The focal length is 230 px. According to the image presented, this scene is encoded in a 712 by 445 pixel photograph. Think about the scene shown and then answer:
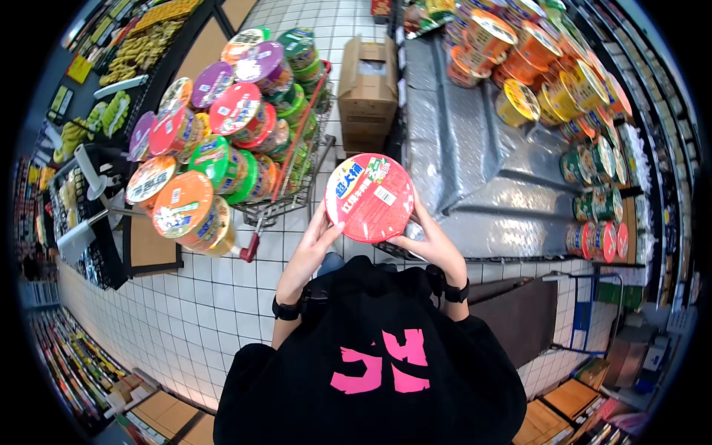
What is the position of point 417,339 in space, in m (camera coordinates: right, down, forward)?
(0.075, 0.162, 0.270)

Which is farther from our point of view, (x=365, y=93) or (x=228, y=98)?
(x=365, y=93)

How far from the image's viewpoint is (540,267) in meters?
1.56

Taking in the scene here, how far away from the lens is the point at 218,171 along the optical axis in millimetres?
419

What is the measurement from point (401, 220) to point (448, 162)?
37.4 cm

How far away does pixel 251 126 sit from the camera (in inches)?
18.06

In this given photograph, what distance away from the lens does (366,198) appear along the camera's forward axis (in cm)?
37.8

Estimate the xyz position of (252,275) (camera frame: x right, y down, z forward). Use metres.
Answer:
(-0.780, 0.404, 1.480)

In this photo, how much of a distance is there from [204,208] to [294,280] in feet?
0.70

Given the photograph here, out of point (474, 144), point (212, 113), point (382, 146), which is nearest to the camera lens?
point (212, 113)

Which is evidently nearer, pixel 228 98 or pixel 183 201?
pixel 183 201

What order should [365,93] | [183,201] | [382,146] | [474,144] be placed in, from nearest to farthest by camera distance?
[183,201]
[474,144]
[365,93]
[382,146]

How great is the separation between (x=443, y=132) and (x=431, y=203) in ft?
0.78

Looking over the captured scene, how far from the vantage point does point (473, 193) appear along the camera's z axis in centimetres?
61.5

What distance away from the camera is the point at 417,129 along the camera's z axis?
2.209ft

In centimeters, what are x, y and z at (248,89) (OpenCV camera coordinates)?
(-27.6, -31.8, 44.6)

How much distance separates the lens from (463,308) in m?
0.38

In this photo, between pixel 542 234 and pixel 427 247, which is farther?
pixel 542 234

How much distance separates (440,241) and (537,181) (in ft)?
1.87

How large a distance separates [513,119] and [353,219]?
623mm

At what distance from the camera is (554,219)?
656mm

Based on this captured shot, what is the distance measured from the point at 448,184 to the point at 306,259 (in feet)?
1.58

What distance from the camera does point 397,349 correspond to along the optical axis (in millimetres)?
254
